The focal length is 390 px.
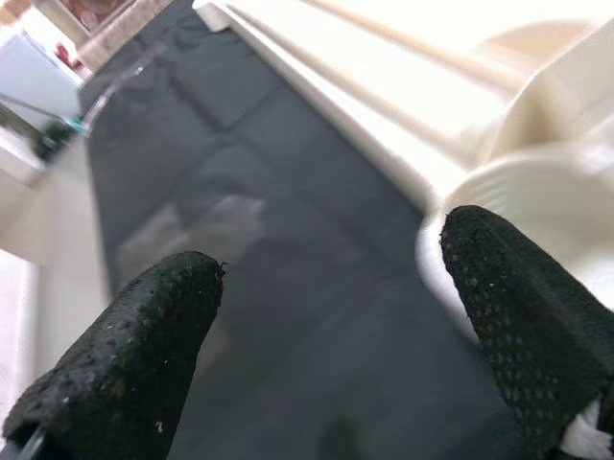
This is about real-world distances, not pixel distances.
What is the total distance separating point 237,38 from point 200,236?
0.241 meters

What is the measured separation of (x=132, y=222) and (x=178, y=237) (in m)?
0.068

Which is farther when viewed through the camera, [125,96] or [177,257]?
[125,96]

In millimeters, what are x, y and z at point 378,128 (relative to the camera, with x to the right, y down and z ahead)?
(33, -49, 193)

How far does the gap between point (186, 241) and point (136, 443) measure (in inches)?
7.71

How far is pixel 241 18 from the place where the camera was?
34.5cm

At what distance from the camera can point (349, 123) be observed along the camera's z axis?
211 mm

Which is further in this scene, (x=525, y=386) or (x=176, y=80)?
(x=176, y=80)

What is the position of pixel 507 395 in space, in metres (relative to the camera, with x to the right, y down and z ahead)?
(0.036, 0.031, 0.072)

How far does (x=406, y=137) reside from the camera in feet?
0.590

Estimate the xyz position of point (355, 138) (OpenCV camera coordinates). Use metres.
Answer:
(0.024, -0.049, 0.212)

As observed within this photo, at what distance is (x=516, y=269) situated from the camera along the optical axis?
7.1 cm

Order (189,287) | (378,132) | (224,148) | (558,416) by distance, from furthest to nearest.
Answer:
1. (224,148)
2. (378,132)
3. (189,287)
4. (558,416)

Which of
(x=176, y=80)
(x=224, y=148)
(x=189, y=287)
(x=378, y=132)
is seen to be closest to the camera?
(x=189, y=287)

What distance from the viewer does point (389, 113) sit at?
193mm

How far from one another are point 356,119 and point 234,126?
4.75 inches

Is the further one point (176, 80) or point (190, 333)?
point (176, 80)

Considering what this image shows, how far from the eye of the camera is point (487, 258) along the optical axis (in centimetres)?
8.0

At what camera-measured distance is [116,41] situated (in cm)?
92.9

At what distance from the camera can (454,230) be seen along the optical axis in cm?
9.5

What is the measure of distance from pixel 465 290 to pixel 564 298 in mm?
26

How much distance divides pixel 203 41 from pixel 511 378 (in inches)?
18.12

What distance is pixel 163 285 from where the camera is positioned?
0.076 meters
